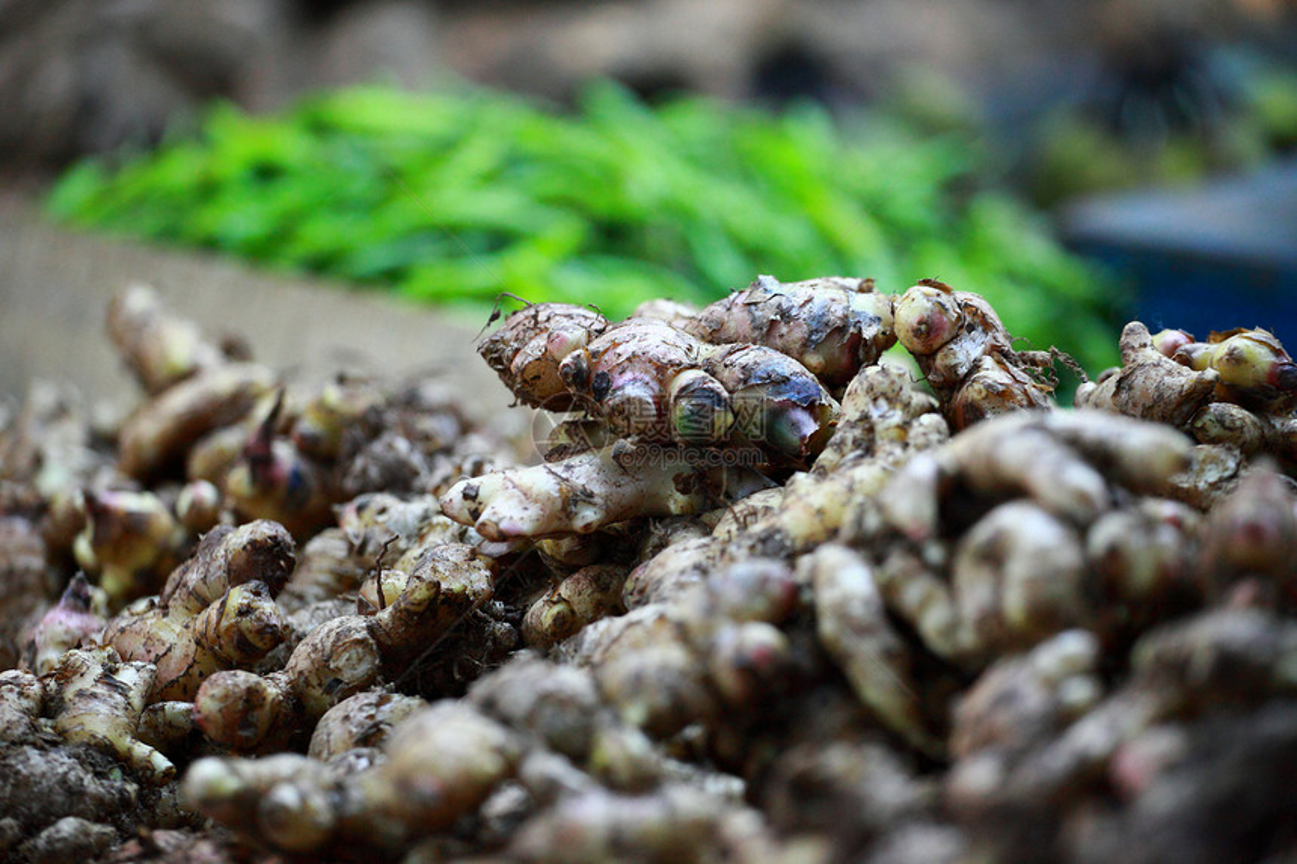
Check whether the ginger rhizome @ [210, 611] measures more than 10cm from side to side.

No.

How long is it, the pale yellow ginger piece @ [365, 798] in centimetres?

About 9.1cm.

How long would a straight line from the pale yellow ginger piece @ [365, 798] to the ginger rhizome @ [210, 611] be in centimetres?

About 14.2cm.

